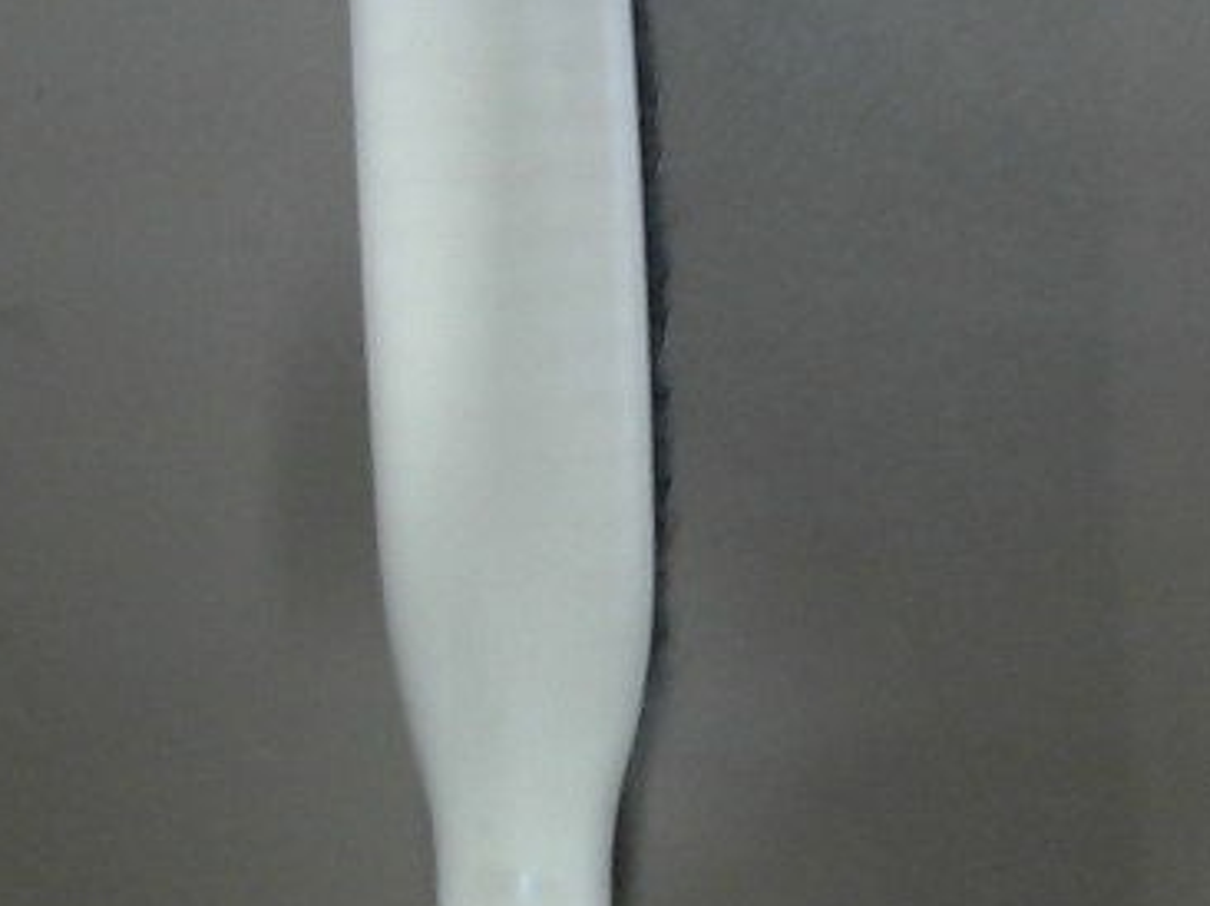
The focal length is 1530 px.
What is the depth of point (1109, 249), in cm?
26.1
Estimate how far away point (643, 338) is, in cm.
25.5
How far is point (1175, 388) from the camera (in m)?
0.26
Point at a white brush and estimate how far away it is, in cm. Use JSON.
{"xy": [497, 120], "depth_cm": 23.5}
